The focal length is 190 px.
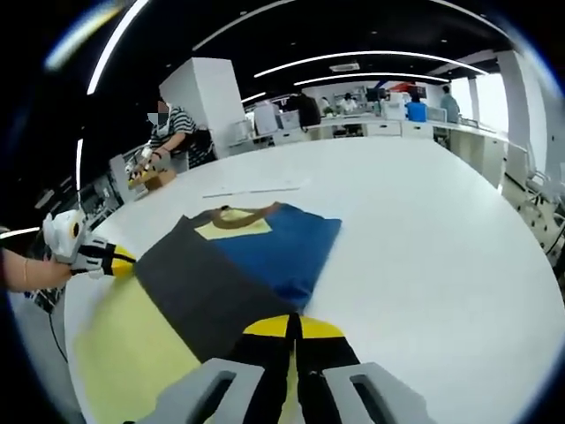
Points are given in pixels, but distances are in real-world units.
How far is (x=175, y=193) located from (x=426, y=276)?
857mm

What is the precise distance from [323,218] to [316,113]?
228.4cm

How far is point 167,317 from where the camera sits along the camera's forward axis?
0.153m

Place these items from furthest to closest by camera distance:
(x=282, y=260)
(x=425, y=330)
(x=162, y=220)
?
(x=162, y=220), (x=282, y=260), (x=425, y=330)

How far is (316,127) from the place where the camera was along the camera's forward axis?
2090mm

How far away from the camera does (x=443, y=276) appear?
128 mm

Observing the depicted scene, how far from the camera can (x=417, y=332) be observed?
10.0cm

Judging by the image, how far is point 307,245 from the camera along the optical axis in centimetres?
20.3

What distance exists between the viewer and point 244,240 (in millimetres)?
241

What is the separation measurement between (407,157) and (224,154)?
9.063ft

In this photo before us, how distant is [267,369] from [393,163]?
18.89 inches

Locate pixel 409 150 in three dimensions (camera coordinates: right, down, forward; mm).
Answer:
(383, -250, 474)

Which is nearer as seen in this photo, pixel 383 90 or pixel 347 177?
pixel 347 177

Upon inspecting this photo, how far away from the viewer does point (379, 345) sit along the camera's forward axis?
10.4 cm

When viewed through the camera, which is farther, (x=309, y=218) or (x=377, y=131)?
(x=377, y=131)

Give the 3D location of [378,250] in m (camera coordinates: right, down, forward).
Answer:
(0.095, 0.024, 0.184)

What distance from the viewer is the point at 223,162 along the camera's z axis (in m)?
0.969
